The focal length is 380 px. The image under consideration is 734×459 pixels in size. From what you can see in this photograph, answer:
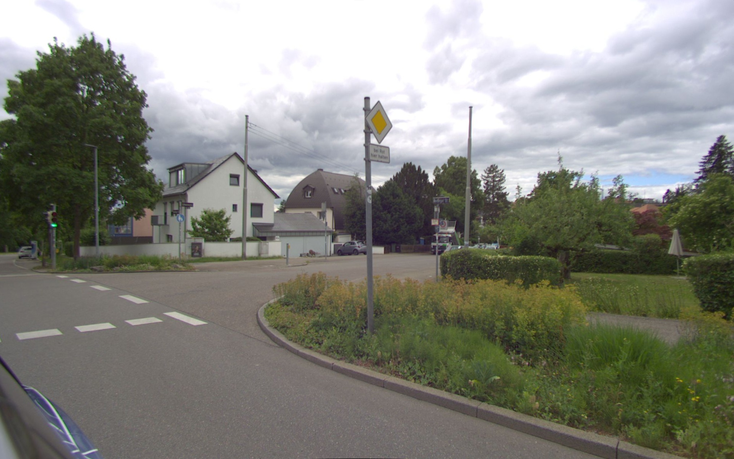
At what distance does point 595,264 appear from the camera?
2099cm

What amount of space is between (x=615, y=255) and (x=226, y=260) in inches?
878

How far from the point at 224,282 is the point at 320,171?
141ft

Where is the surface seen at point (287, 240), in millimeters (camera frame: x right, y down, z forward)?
(-7094, 1125, 36529)

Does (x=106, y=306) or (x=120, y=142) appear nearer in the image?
(x=106, y=306)

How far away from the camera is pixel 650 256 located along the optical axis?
19.5m

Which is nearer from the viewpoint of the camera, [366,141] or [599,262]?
[366,141]

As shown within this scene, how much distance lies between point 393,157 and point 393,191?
41217mm

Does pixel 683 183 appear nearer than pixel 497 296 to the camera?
No

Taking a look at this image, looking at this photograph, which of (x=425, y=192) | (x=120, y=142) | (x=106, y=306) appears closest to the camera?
(x=106, y=306)

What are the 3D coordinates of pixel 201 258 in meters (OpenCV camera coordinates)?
(-10.33, 1.92, 24.61)

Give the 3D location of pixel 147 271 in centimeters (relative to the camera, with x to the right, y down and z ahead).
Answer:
(-970, 191, 1730)

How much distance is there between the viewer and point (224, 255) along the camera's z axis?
83.4ft

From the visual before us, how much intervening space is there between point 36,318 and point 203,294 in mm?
3740

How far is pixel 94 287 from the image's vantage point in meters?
11.9

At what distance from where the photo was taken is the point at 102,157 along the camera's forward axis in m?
22.6

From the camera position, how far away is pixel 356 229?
46.3 meters

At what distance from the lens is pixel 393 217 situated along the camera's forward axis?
43.9 m

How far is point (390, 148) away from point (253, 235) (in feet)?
104

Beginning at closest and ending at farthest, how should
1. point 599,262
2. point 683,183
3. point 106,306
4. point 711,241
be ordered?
point 106,306 → point 711,241 → point 599,262 → point 683,183

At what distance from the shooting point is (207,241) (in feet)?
88.8

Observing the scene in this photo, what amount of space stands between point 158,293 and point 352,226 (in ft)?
121

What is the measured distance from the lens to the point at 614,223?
38.5 feet
